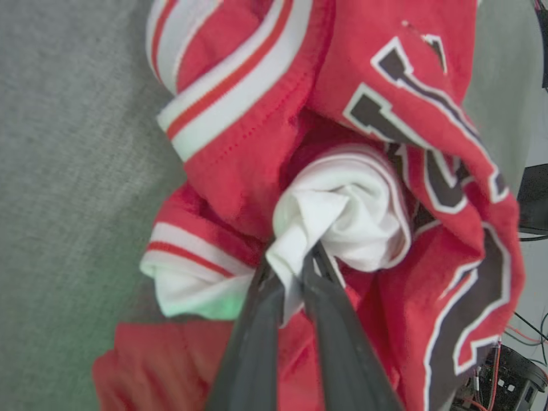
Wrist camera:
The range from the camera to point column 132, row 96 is 117 millimeters.
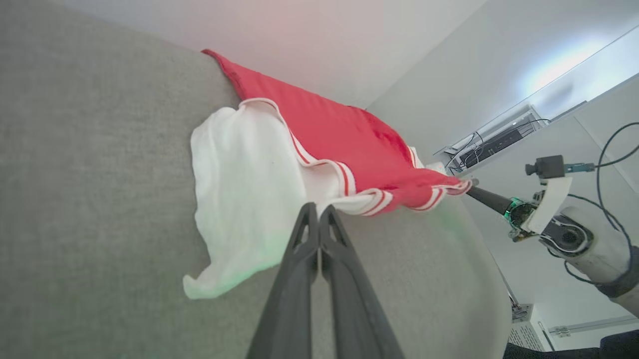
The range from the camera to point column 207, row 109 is 253 millimeters.
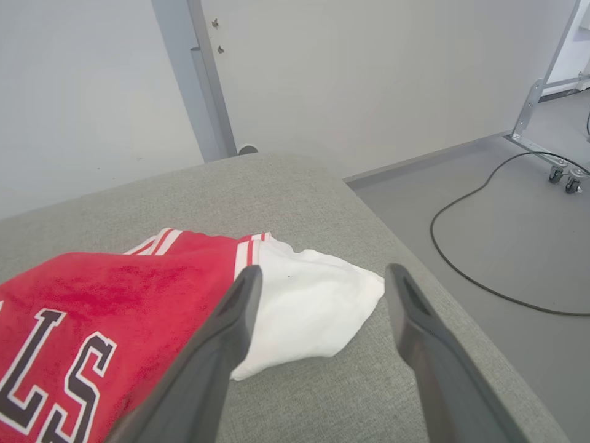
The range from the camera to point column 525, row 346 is 516 millimeters.
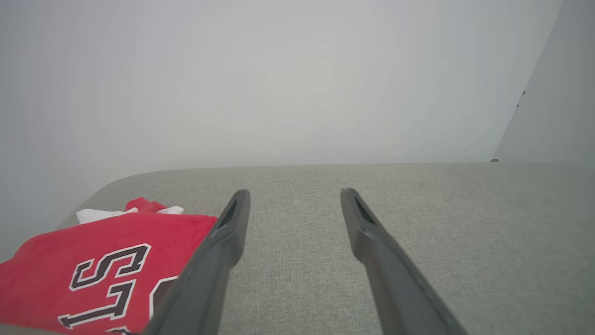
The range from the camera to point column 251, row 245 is 274 millimeters.
